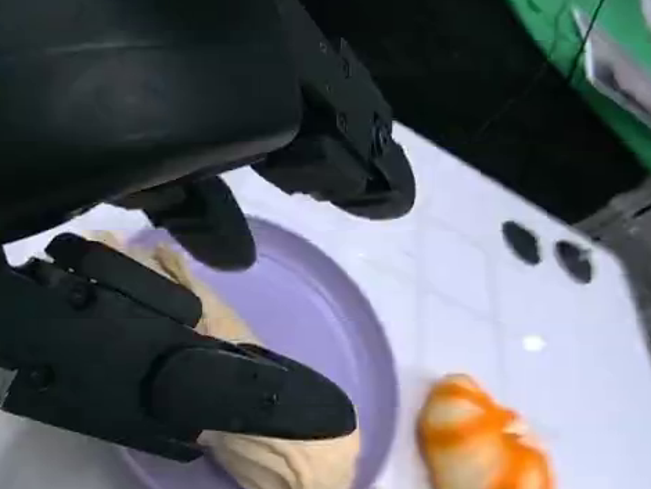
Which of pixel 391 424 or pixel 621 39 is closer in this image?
pixel 391 424

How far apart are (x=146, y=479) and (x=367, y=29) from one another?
0.751 metres

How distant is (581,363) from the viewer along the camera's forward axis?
537 millimetres

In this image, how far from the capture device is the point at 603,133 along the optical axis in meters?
0.871

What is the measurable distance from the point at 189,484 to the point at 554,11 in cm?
85.5

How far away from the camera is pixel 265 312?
36.2 cm

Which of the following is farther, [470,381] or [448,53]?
[448,53]

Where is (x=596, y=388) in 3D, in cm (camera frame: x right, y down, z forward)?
(26.3, 14.1, 52.8)

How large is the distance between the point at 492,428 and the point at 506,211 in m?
0.330

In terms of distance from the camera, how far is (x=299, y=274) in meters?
0.390

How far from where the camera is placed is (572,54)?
2.686 feet

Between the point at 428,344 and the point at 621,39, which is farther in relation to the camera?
the point at 621,39

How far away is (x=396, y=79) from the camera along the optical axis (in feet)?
2.902

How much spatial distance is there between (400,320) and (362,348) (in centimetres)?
7.0

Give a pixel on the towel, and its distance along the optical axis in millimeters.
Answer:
(277, 461), 250 millimeters

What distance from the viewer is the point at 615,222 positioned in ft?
3.172

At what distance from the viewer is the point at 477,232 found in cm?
57.7

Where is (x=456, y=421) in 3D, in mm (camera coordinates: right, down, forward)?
(90, 122, 370)
